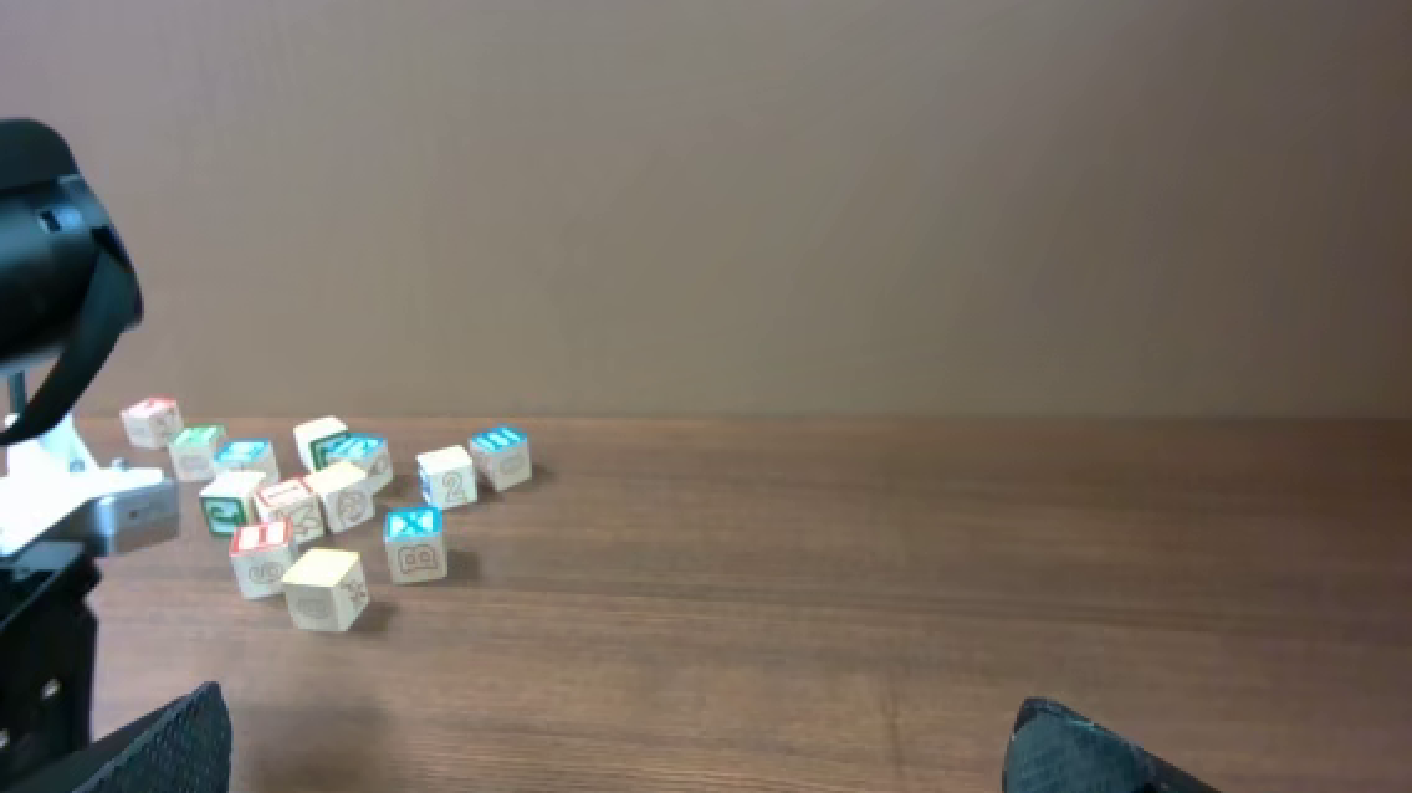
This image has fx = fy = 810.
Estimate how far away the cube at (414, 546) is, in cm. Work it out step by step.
Actual span ≈ 4.0 cm
Edges: (410, 508), (419, 579)
Apparent span = sqrt((419 - 410)^2 + (579 - 508)^2) = 72 px
Depth = focal length * actual span / apparent span = 810 * 4.0 / 72 = 45.0 cm
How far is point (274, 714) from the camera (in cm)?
35.5
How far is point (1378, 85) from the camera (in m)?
0.479
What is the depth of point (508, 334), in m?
0.620
